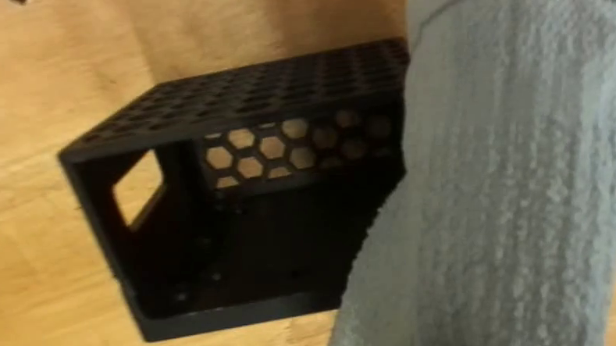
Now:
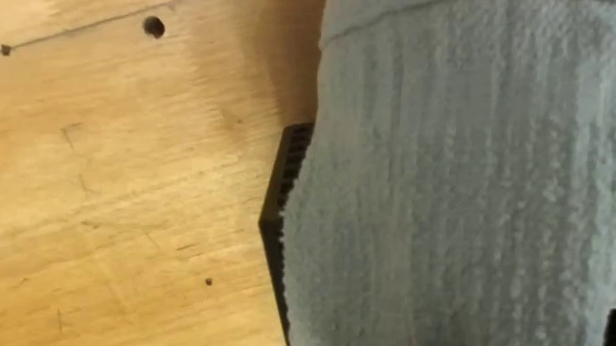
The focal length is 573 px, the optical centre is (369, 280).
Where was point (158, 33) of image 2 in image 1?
[22, 0]
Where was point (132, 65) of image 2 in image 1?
[3, 32]
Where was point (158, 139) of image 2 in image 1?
[39, 103]
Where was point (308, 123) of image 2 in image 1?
[179, 79]
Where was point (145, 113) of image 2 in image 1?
[23, 78]
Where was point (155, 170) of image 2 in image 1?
[42, 133]
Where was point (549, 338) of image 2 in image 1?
moved
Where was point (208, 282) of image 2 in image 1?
hidden
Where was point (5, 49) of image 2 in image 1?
out of view
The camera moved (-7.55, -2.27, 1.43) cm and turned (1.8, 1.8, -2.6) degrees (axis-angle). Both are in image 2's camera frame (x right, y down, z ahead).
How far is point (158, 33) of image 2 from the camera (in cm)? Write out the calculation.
In image 1: (22, 0)
Lens distortion: small
With the camera's turn undone = (22, 0) rotated by (-1.8, -1.8, 2.6) degrees = (15, 1)
Disparity in x = 15 - 158 = -143 px
Pixels from centre = 15 - 369 = -354 px
Depth = (focal length * move right - pixels from centre * move ahead) / disparity = (573 * (-7.55) - (-354) * 1.43) / (-143) = (-4326.15 - (-506.22)) / (-143) = -3819.93 / (-143) = 26.7 cm
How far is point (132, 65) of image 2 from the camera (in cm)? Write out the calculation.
In image 1: (3, 32)
Lens distortion: small
With the camera's turn undone = (3, 32) rotated by (-1.8, -1.8, 2.6) degrees = (-6, 32)
Disparity in x = -6 - 132 = -138 px
Pixels from centre = -6 - 369 = -375 px
Depth = (focal length * move right - pixels from centre * move ahead) / disparity = (573 * (-7.55) - (-375) * 1.43) / (-138) = (-4326.15 - (-536.25)) / (-138) = -3789.9 / (-138) = 27.5 cm
